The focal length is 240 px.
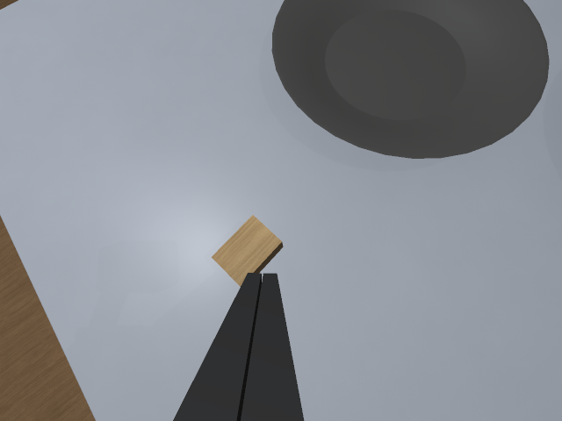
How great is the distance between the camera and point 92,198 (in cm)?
17.9

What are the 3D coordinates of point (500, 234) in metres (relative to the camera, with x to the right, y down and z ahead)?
(0.145, 0.016, 0.161)

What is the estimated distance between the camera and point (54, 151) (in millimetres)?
191

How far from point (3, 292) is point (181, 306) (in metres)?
1.361

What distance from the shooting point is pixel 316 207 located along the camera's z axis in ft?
0.560

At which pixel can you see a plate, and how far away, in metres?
(412,71), 0.194 metres

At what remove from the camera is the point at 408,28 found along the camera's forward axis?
0.674 ft

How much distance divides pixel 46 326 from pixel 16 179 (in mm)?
1136

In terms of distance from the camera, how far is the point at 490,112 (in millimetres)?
168

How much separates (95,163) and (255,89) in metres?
0.137

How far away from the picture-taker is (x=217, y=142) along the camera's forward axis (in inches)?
7.38

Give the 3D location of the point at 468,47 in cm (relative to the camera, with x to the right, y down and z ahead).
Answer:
(15.0, -13.0, 19.6)

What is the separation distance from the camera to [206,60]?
0.687 ft

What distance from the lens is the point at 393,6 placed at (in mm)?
211

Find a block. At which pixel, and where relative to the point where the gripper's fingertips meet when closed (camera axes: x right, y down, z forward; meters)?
(248, 250), offset (-0.010, -0.011, 0.028)

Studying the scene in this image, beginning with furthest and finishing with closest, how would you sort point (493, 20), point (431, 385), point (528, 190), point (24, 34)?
point (24, 34) → point (493, 20) → point (528, 190) → point (431, 385)

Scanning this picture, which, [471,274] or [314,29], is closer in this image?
[471,274]

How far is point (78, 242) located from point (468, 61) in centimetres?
32.1

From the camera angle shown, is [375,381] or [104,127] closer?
[375,381]
